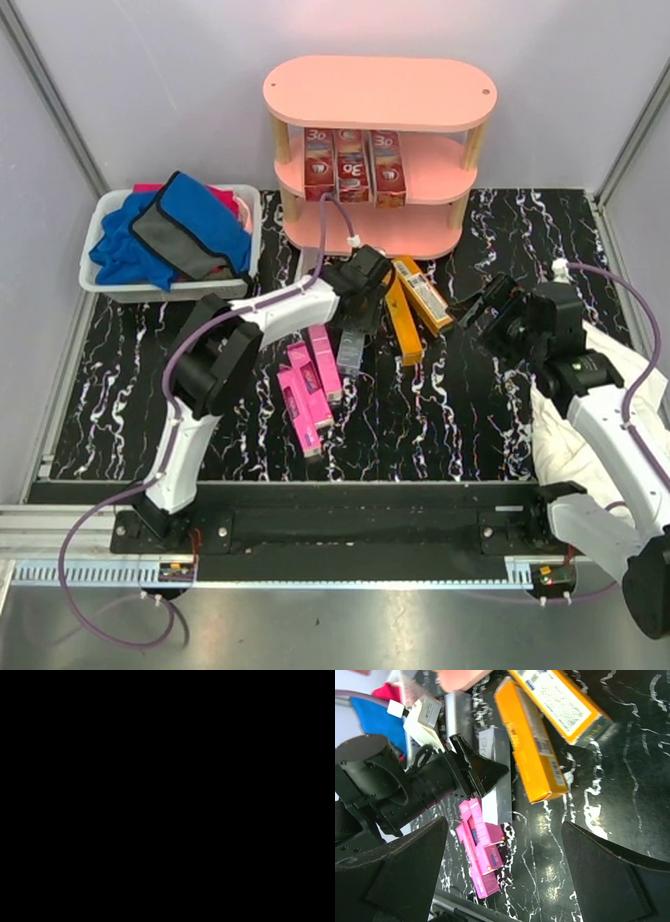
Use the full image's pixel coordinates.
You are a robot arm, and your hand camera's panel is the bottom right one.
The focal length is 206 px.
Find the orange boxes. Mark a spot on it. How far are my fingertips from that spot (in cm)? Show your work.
Where the fingertips would meet: at (501, 825), depth ≈ 14.9 cm
Orange boxes: at (531, 748), depth ≈ 29.1 cm
Forward = object depth - fingertip depth = 29.1 - 14.9 = 14.2 cm
Right of the fingertips ≈ 4.0 cm
Down from the fingertips ≈ -8.9 cm
Straight-line distance = sqrt(forward^2 + right^2 + down^2) = sqrt(14.2^2 + 4.0^2 + (-8.9)^2) = 17.2 cm
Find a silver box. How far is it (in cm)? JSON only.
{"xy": [501, 793], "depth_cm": 36.6}
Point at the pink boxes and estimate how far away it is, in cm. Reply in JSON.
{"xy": [482, 843], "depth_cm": 40.6}
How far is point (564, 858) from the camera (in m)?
0.319
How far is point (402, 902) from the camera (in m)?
0.087
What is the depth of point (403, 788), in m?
0.245
